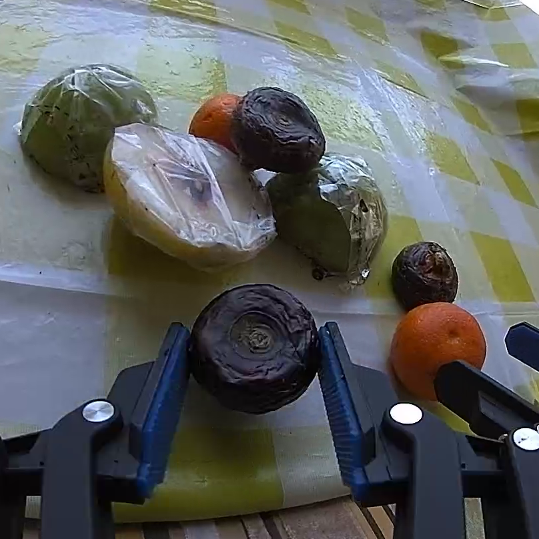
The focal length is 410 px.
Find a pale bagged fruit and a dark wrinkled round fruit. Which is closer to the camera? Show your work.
Pale bagged fruit: pixel (185, 193), depth: about 13.5 cm
Dark wrinkled round fruit: pixel (255, 350), depth: about 11.0 cm
Comparison: 11.0 < 13.5
Answer: dark wrinkled round fruit
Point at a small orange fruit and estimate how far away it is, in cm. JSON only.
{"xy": [433, 335], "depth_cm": 14.7}
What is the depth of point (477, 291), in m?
0.22
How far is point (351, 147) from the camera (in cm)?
25.3
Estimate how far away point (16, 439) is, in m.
0.07
